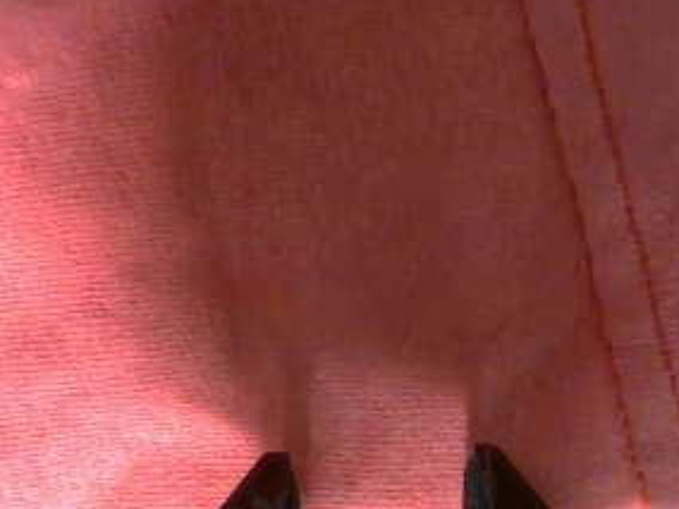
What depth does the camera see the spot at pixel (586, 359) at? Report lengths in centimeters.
Depth: 9.5 centimeters.
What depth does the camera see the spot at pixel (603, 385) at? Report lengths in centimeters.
Depth: 9.5 centimeters.
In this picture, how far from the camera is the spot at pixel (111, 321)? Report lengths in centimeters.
Close to 9.8 centimeters.
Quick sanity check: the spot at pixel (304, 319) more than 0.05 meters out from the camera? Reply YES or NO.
YES.
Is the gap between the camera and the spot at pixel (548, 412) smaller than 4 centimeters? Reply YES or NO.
NO.
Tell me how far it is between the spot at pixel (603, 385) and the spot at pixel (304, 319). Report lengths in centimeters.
About 3.8 centimeters, straight-line.
